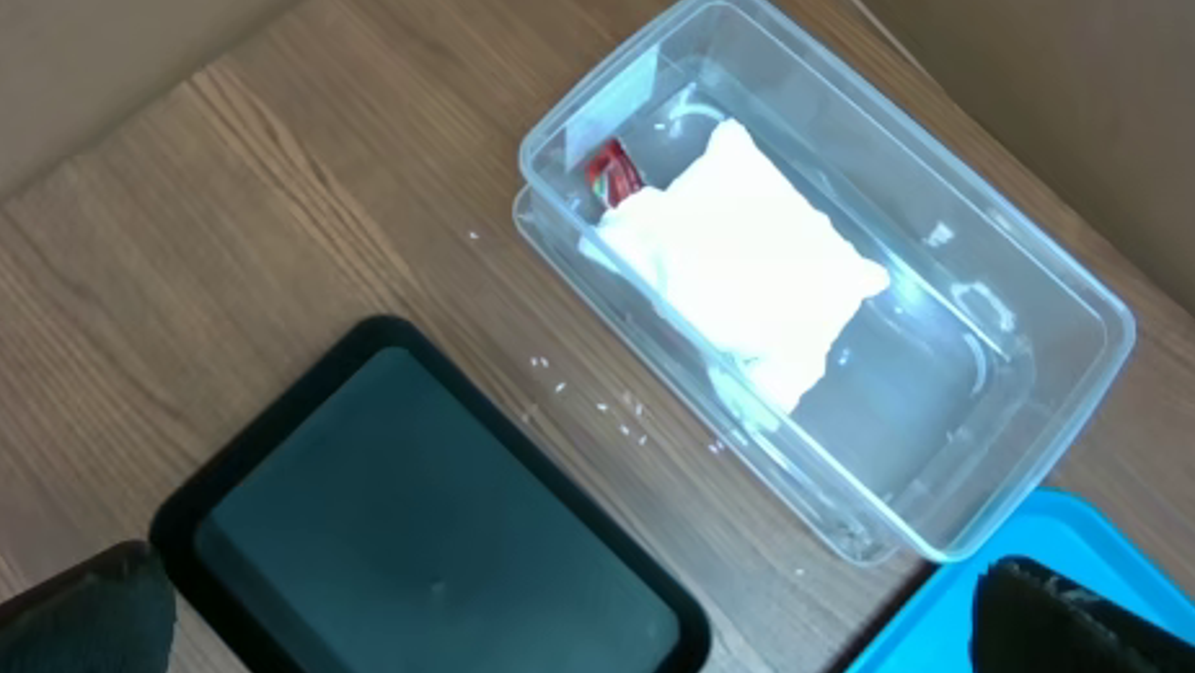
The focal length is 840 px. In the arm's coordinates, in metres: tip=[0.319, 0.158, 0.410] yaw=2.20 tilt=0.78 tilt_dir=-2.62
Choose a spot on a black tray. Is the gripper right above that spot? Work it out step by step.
Black tray: at (415, 578)
Spot straight below the gripper: (500, 574)
Offset right in the image ≈ -0.049 m
Offset up in the image ≈ -0.003 m
Image right, in the arm's axes = (cos(yaw), sin(yaw)) = (cos(2.20), sin(2.20)) = (-0.589, 0.808)
Image up, in the arm's axes = (-sin(yaw), cos(yaw)) = (-0.808, -0.589)
Move = offset right * image right + offset up * image up = -0.049 * (-0.589, 0.808) + (-0.003) * (-0.808, -0.589) = (0.031, -0.038) m
Goal = tip + move = (0.319, 0.158) + (0.031, -0.038) = (0.350, 0.120) m
Distance to move = sqrt(0.031^2 + (-0.038)^2) = 0.049 m
Lined up (within 0.02 m)? 0.049 >= 0.02, so no
